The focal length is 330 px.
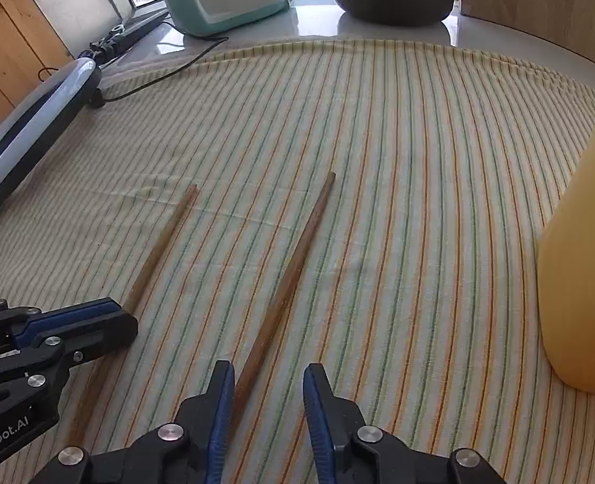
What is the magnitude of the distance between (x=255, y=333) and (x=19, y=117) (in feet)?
1.57

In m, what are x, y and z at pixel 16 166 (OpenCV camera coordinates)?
(-0.240, -0.077, 0.207)

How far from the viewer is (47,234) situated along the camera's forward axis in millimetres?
200

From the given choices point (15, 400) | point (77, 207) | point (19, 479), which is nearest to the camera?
point (15, 400)

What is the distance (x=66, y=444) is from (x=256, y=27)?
44.5cm

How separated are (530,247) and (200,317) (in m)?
0.17

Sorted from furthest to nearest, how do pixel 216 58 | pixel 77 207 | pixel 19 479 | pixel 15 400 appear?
pixel 216 58
pixel 77 207
pixel 19 479
pixel 15 400

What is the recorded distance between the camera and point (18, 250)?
0.20m

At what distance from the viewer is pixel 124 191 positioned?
0.20 m

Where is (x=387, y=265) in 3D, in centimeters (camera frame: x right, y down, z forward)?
(4.2, 1.0, 14.9)

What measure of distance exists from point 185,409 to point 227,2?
0.41 m

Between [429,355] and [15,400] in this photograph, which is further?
[429,355]

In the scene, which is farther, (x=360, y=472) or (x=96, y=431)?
(x=96, y=431)

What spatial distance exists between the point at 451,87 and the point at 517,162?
0.09 meters

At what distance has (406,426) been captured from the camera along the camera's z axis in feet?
0.36

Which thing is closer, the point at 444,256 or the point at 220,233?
the point at 444,256

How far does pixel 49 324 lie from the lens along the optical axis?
115mm

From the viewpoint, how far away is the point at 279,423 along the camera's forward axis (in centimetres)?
11.7

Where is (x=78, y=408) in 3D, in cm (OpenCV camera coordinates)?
(-11.1, 8.3, 12.6)

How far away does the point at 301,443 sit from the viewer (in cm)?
11.2

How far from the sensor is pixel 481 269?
0.14 meters

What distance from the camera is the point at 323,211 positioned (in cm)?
17.0

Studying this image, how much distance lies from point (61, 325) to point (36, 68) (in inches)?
20.32
